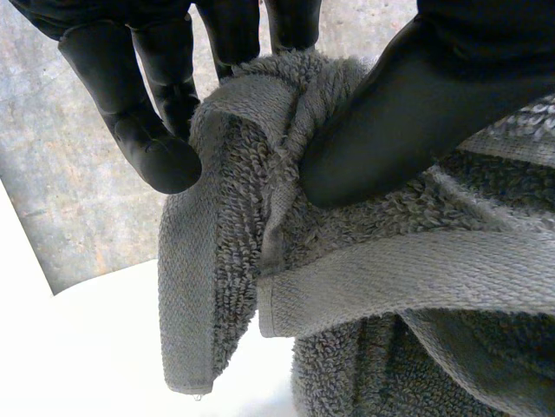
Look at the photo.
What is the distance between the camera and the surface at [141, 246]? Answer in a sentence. The surface at [141, 246] has a depth from the camera of 606mm.
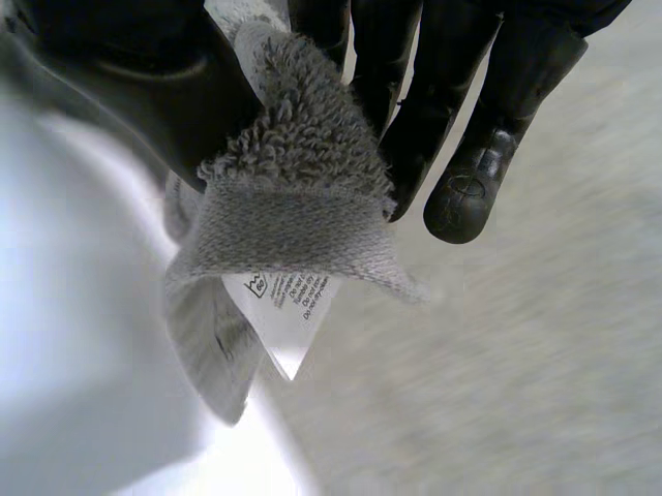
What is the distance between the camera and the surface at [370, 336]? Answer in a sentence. The surface at [370, 336] has a depth from the camera of 556mm.
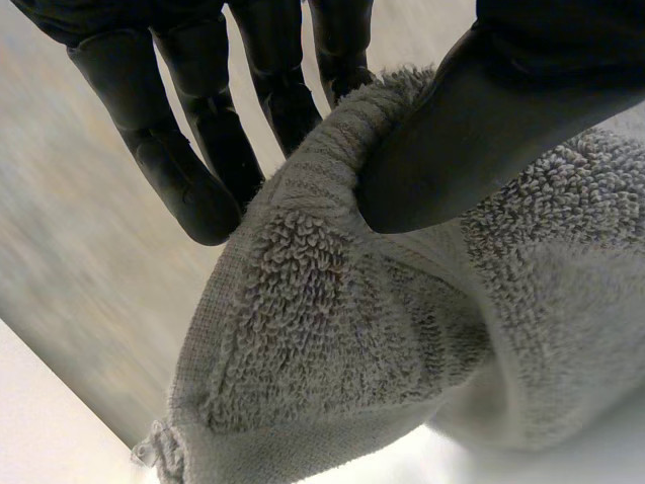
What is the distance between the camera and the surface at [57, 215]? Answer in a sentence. The surface at [57, 215] has a depth from the camera of 560mm.
